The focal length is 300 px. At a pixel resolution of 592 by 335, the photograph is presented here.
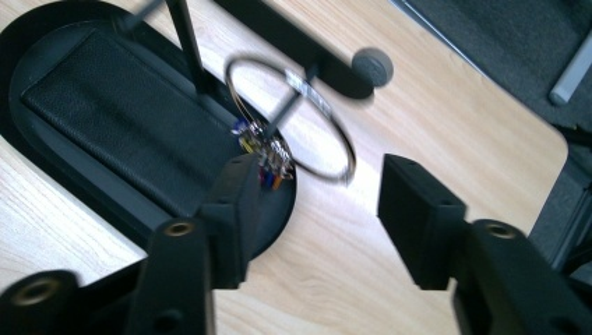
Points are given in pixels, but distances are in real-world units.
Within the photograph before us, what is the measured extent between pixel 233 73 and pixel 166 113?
0.078 meters

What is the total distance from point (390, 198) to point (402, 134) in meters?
0.252

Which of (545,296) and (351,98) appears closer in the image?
(545,296)

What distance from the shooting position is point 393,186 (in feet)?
0.311

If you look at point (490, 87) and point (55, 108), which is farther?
point (490, 87)

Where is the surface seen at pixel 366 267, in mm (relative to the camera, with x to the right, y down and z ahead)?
(70, 99, 300)

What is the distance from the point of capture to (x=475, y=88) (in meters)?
0.352

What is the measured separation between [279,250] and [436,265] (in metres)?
0.225

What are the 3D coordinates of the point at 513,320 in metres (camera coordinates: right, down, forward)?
(0.036, 0.025, 0.049)

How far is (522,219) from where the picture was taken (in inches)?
13.09

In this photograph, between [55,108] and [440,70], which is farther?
[440,70]

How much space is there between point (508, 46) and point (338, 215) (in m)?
1.206

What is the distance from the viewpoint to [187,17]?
0.663 feet

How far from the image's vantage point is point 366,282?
0.978 feet

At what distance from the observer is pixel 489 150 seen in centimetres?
34.1

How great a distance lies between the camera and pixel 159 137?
29.0 cm

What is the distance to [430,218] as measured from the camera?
0.243ft
